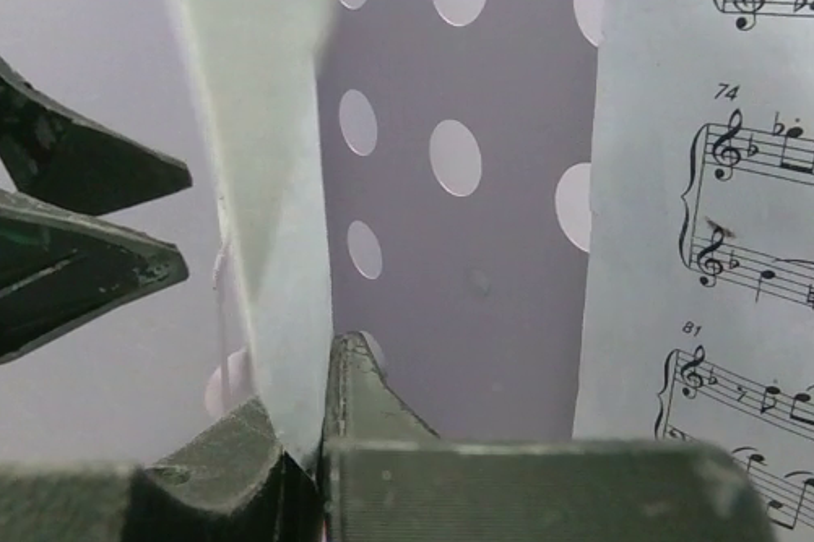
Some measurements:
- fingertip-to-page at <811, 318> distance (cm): 9
